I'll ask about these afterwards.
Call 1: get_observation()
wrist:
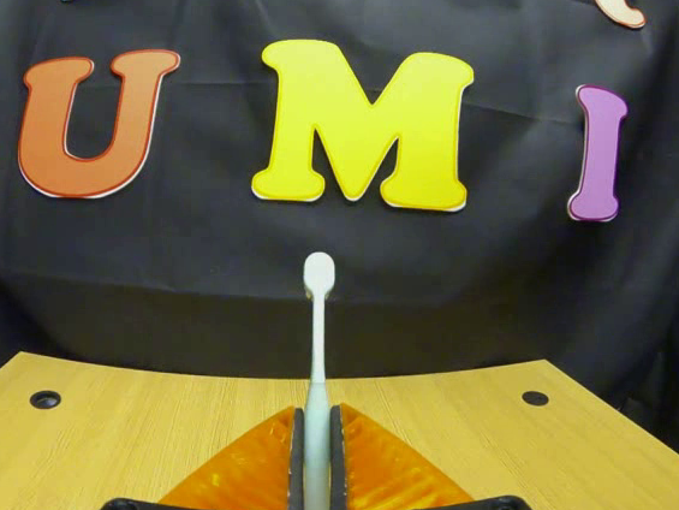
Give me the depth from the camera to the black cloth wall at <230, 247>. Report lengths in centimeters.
56.5
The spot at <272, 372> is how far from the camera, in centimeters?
61.2
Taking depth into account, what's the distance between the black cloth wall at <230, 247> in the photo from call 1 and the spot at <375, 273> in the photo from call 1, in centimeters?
23.1
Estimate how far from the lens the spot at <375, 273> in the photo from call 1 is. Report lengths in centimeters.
60.4
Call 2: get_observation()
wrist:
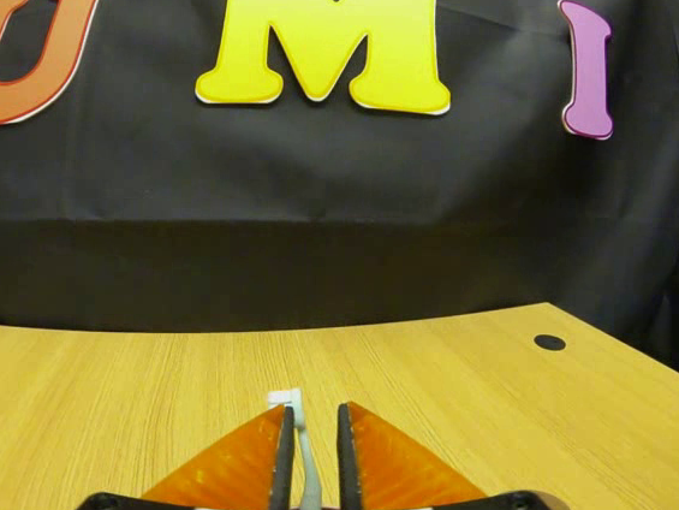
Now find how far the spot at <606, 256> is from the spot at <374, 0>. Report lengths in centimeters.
69.3
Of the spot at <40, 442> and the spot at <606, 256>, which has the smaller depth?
spot at <40, 442>
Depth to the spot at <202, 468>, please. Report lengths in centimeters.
8.8
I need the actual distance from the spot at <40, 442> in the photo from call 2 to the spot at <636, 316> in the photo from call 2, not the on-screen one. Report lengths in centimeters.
117.7
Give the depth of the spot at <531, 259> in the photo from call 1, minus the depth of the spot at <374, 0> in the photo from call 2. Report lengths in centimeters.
22.8
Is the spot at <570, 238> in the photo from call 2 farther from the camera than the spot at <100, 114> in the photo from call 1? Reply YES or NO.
YES
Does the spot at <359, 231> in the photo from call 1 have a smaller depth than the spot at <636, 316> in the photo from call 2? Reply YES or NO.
YES
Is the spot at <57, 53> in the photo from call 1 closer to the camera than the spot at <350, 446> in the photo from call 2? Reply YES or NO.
NO
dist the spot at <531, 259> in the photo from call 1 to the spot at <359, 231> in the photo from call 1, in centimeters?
33.9
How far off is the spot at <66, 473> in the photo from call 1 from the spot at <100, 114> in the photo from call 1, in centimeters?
60.2
